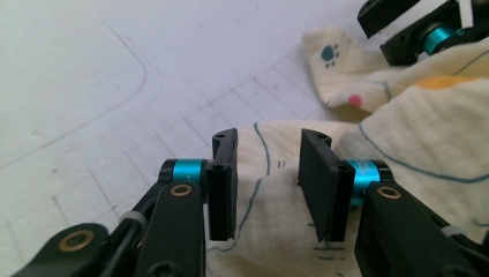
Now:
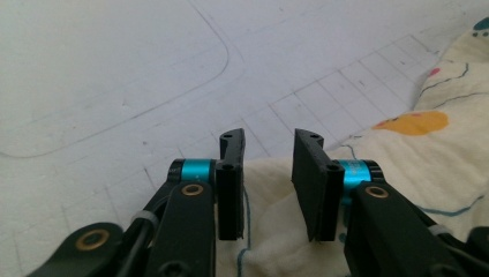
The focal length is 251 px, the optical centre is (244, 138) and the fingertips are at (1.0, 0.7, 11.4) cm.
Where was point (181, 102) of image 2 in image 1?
[96, 125]
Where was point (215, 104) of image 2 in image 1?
[130, 123]
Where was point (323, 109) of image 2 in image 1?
[237, 116]
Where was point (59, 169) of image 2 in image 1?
out of view
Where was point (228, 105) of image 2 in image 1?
[144, 123]
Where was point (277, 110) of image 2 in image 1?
[192, 122]
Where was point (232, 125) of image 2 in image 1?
[146, 142]
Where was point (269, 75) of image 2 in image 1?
[185, 89]
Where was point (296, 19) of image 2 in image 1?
[214, 32]
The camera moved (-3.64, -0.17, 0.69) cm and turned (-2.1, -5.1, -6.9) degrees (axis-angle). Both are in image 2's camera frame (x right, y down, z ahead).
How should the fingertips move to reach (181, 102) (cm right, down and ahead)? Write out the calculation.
Same point in image 1: (96, 125)
Lens distortion: small
With the camera's turn undone = (96, 125) rotated by (2.1, 5.1, 6.9) degrees = (127, 101)
Shift in x = 127 - 181 = -54 px
Pixels from centre = 127 - 244 = -117 px
Depth = (focal length * move right - pixels from centre * move ahead) / shift = (251 * (-3.64) - (-117) * 0.69) / (-54) = (-913.64 - (-80.73)) / (-54) = -832.91 / (-54) = 15.4 cm
Right of the camera = (x - centre x) * depth / focal length = (181 - 244) * 15.4 / 251 = -3.9 cm
Down from the camera = (y - centre y) * depth / focal length = (102 - 138) * 15.4 / 251 = -2.2 cm
From the fingertips = (right, down, depth) - fingertips = (-3.9, -2.2, 15.4) - (1.0, 0.7, 11.4) = (-4.9, -2.9, 4.0) cm
Between the fingers? no
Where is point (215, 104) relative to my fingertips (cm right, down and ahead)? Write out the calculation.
Same point in image 1: (130, 123)
Lens distortion: small
With the camera's turn undone = (130, 123) rotated by (2.1, 5.1, 6.9) degrees = (159, 103)
Shift in x = 159 - 215 = -56 px
Pixels from centre = 159 - 244 = -85 px
Depth = (focal length * move right - pixels from centre * move ahead) / shift = (251 * (-3.64) - (-85) * 0.69) / (-56) = (-913.64 - (-58.65)) / (-56) = -854.99 / (-56) = 15.3 cm
Right of the camera = (x - centre x) * depth / focal length = (215 - 244) * 15.3 / 251 = -1.8 cm
Down from the camera = (y - centre y) * depth / focal length = (104 - 138) * 15.3 / 251 = -2.1 cm
From the fingertips = (right, down, depth) - fingertips = (-1.8, -2.1, 15.3) - (1.0, 0.7, 11.4) = (-2.8, -2.8, 3.9) cm
Between the fingers? no
